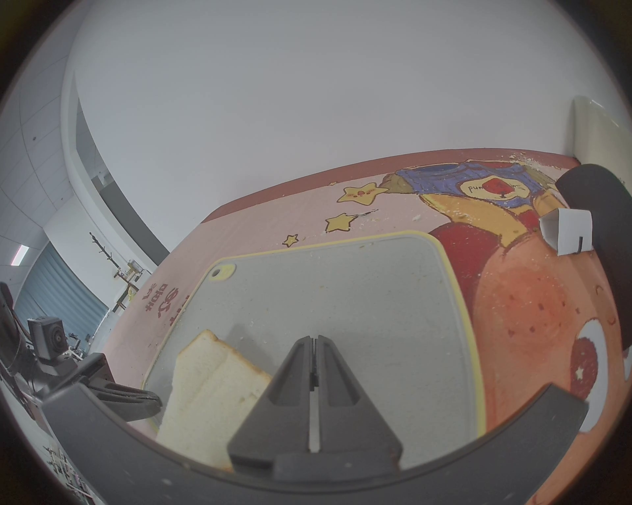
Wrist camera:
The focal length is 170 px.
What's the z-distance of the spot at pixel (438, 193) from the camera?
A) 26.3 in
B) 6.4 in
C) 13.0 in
B) 6.4 in
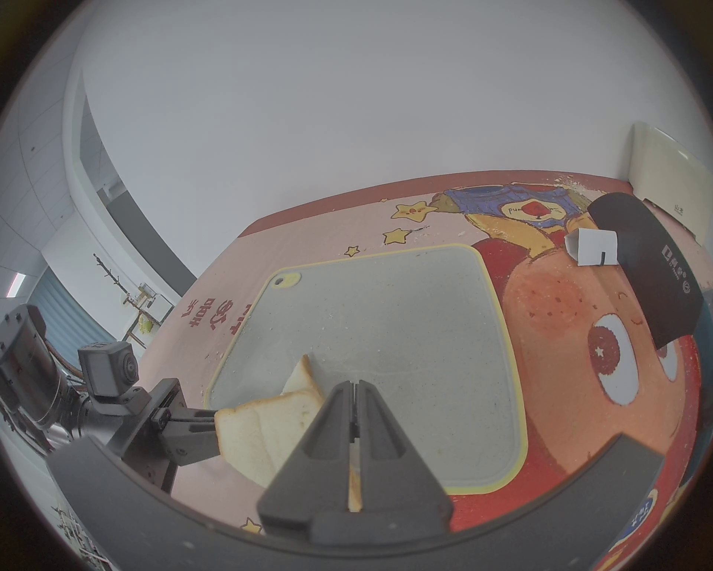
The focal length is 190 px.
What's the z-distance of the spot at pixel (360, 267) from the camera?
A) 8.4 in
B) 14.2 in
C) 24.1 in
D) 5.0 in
A) 8.4 in
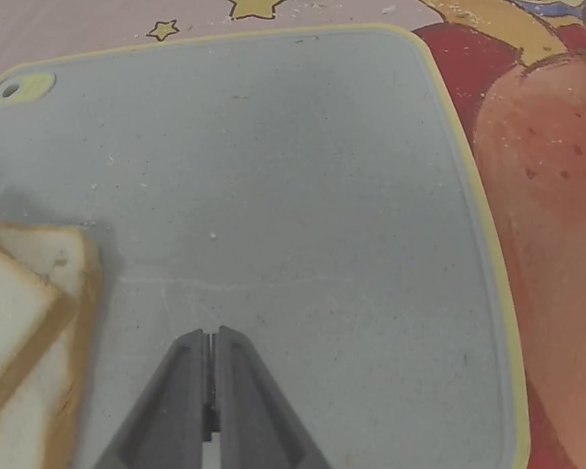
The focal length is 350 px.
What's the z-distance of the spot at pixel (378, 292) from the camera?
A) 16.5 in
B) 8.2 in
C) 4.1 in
C) 4.1 in
